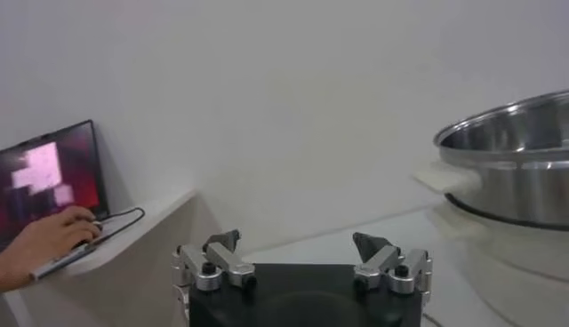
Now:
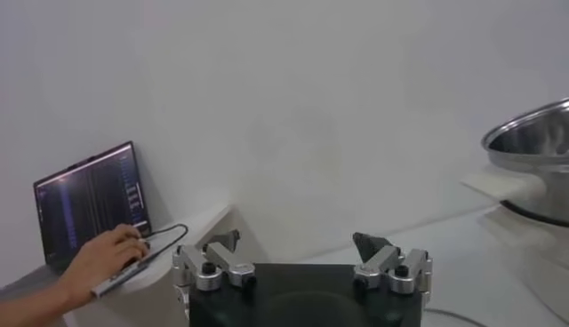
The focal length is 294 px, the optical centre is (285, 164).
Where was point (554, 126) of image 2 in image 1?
[499, 130]
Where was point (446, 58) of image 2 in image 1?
[412, 58]
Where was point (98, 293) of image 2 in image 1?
[36, 276]
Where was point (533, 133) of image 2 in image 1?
[482, 136]
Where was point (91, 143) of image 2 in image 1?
[45, 119]
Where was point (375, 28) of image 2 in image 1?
[347, 23]
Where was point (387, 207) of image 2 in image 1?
[348, 200]
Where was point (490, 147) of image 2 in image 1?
[442, 144]
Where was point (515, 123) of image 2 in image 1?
[466, 124]
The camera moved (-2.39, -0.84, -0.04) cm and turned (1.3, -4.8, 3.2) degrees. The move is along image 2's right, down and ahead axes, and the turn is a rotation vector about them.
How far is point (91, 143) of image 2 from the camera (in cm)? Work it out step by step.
Same point in image 1: (45, 119)
Lens distortion: small
Corrected for the turn = (45, 119) rotated by (-1.3, 4.8, -3.2) degrees = (82, 140)
Shift in x = 82 - 91 = -9 px, too small to triangulate
Estimated depth ≈ 80.5 cm
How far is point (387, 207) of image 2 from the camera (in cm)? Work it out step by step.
Same point in image 1: (348, 200)
Lens distortion: small
Corrected for the turn = (348, 200) rotated by (-1.3, 4.8, -3.2) degrees = (377, 203)
Shift in x = 377 - 387 = -10 px
Pixels from centre = 377 - 285 = 92 px
Depth = (focal length * move right - pixels from centre * move ahead) / shift = (294 * (-2.39) - 92 * (-0.04)) / (-10) = (-702.66 - (-3.68)) / (-10) = -698.98 / (-10) = 69.9 cm
